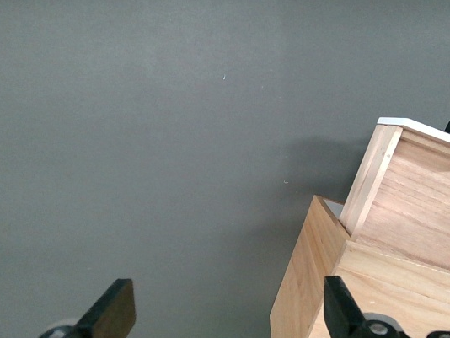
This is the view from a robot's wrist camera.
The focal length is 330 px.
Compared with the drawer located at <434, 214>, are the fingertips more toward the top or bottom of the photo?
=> Bottom.
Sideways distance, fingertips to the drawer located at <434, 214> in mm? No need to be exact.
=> 262 mm right.
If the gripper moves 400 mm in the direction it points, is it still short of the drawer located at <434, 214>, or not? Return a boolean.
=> False
